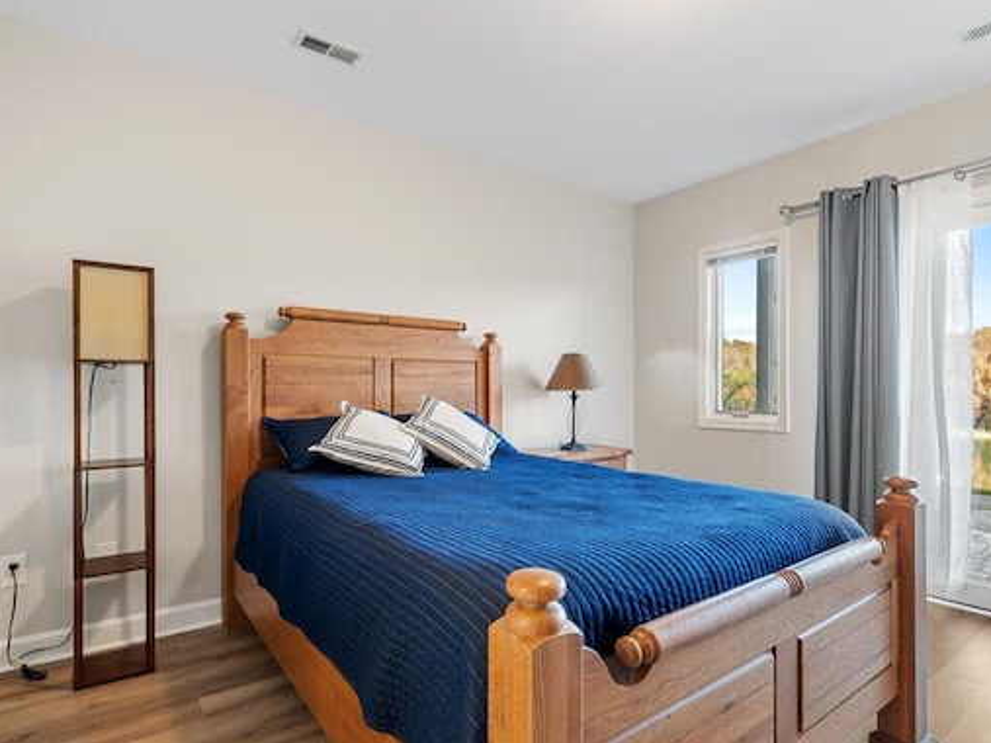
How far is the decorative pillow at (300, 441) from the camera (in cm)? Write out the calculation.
Edges: (263, 420), (336, 420)
Real span ≈ 31.6 cm
Span in pixels = 336 − 263 = 73 px
Focal length ≈ 590 px
Distance from the camera = focal length × real span ÷ span in pixels = 590 × 31.6 ÷ 73 = 255.4 cm
